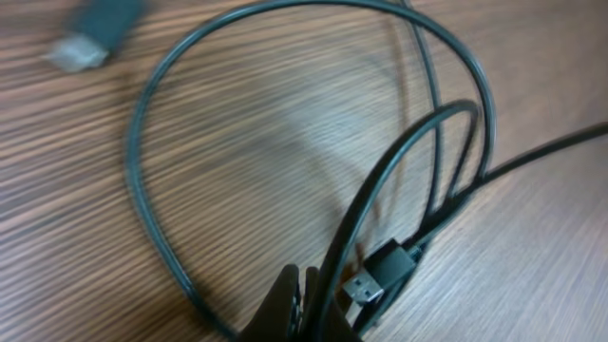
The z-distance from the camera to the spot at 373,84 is 157 mm.
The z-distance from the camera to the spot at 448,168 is 187 mm.
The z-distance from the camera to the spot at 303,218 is 128 mm.
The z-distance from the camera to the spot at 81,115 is 90 mm.
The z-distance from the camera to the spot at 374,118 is 155 mm.
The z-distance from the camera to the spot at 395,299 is 149 mm.
